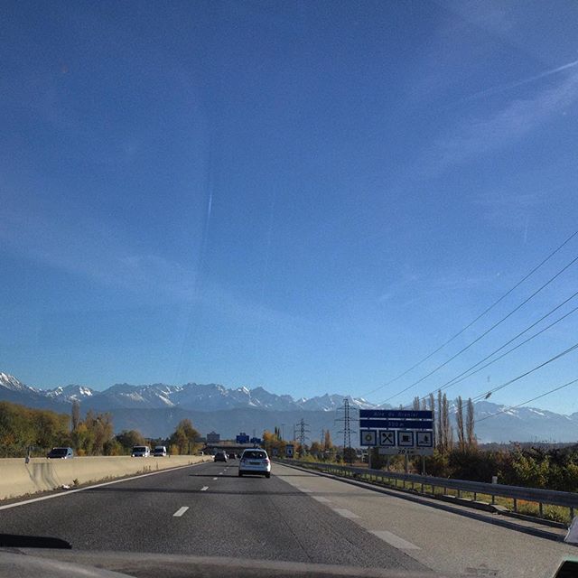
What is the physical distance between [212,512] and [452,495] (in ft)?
46.1

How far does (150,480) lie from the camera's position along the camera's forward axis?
28.8 meters

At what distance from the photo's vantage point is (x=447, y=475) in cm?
5150

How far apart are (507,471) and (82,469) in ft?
106

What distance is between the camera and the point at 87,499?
56.9ft

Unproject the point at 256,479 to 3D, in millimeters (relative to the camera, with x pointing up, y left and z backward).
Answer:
(-9575, 1660, -35438)

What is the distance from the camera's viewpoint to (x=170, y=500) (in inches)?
717

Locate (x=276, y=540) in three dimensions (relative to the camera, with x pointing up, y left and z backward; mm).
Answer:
(-3999, 194, -11188)

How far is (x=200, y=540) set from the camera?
1081 cm

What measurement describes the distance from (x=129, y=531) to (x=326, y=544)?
3.24 metres

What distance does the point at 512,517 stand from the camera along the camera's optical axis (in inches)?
709

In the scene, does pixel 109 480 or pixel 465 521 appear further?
pixel 109 480

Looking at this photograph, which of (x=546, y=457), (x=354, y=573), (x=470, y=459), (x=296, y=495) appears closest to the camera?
(x=354, y=573)

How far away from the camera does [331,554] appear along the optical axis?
386 inches

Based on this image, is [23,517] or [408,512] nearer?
[23,517]

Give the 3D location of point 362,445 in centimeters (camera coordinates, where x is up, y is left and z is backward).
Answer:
(-1059, -498, -4756)

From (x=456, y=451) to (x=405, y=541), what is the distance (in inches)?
1968

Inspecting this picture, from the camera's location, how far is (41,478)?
769 inches

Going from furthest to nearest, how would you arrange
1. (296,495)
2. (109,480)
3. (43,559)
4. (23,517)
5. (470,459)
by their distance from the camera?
(470,459)
(109,480)
(296,495)
(23,517)
(43,559)

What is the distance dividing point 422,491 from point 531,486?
9.67 meters

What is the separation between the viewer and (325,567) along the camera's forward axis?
8.06 metres

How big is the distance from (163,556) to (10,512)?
628 centimetres
